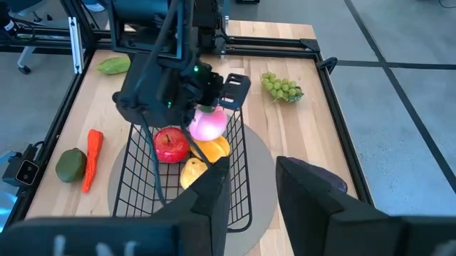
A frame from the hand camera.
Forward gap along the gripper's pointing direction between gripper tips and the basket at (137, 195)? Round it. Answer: 29cm or so.
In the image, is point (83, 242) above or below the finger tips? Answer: Point (83, 242) appears below the finger tips in the image.
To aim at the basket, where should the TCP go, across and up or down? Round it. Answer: 20cm left and 24cm down, roughly.
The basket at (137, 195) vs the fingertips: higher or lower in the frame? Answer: The basket at (137, 195) is lower in the frame.
